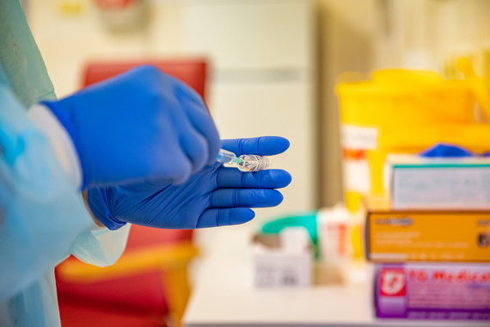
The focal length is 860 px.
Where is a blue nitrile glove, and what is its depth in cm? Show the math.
Location: (196, 194)
Edges: (96, 216), (287, 173)
Apparent span = √((287 − 96)² + (216 − 173)²) = 196 px
Actual span ≈ 19.9 cm
Depth = focal length × actual span / apparent span = 860 × 19.9 / 196 = 87.3 cm
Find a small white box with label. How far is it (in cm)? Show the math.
Location: (283, 259)
Edges: (254, 272), (310, 246)
Apparent span = √((310 − 254)² + (272 − 246)²) = 62 px
Actual span ≈ 8.4 cm
Depth = focal length × actual span / apparent span = 860 × 8.4 / 62 = 116.5 cm
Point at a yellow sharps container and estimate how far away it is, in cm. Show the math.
Location: (393, 122)
Edges: (345, 200), (439, 76)
Apparent span = √((439 − 345)² + (200 − 76)²) = 156 px
Actual span ≈ 22.0 cm
Depth = focal length × actual span / apparent span = 860 × 22.0 / 156 = 121.3 cm
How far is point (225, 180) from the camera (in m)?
0.893
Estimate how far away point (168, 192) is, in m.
0.874
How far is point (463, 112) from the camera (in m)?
1.175
